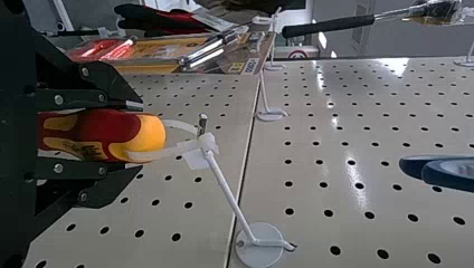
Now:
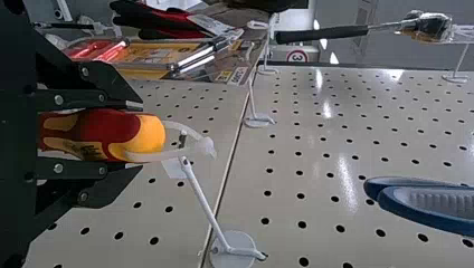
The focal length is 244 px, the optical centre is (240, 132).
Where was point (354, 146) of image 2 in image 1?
[373, 134]
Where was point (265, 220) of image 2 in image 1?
[289, 210]
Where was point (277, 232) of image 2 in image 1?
[304, 222]
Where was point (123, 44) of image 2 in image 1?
[130, 42]
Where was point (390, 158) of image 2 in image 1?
[412, 143]
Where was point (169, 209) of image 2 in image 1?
[188, 205]
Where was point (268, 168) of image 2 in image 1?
[287, 159]
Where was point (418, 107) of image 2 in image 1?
[434, 93]
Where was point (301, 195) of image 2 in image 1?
[323, 184]
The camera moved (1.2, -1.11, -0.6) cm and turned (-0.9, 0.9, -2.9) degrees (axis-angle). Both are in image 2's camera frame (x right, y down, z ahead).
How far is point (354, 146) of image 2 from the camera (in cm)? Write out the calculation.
Same point in image 1: (373, 134)
Lens distortion: small
Without the rotation = (373, 134) rotated by (0.9, -0.9, 2.9) degrees = (368, 137)
Parallax in x = 368 - 354 = 14 px
Pixels from centre = 368 - 240 = 128 px
Depth = (focal length * move right - pixels from centre * move ahead) / parallax = (244 * 1.2 - 128 * (-0.6)) / 14 = (292.8 - (-76.8)) / 14 = 369.6 / 14 = 26.4 cm
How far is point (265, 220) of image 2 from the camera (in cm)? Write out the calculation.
Same point in image 1: (289, 210)
Lens distortion: small
Without the rotation = (289, 210) rotated by (0.9, -0.9, 2.9) degrees = (281, 208)
Parallax in x = 281 - 265 = 16 px
Pixels from centre = 281 - 240 = 41 px
Depth = (focal length * move right - pixels from centre * move ahead) / parallax = (244 * 1.2 - 41 * (-0.6)) / 16 = (292.8 - (-24.6)) / 16 = 317.4 / 16 = 19.8 cm
